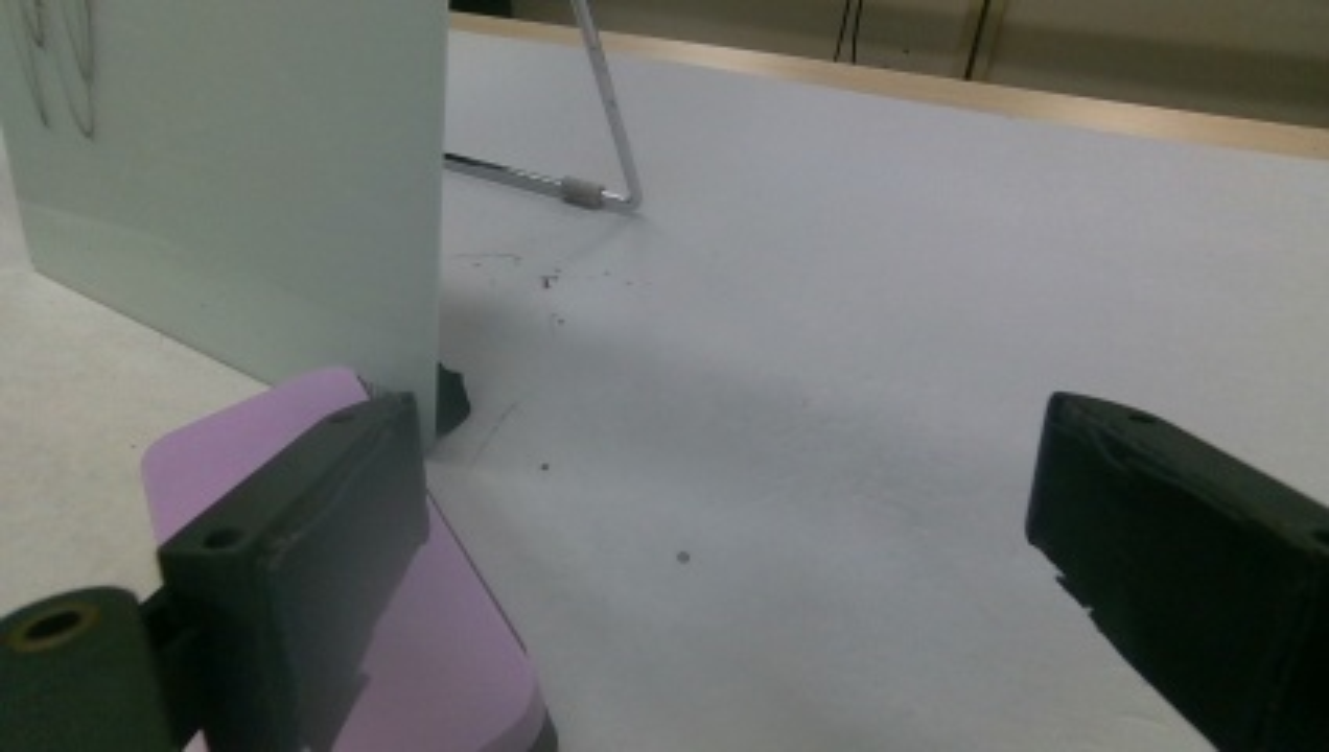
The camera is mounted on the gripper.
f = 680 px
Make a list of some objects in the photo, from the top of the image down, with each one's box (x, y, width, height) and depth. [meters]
1. small whiteboard: [0, 0, 445, 436], 0.189 m
2. purple eraser: [141, 370, 414, 382], 0.116 m

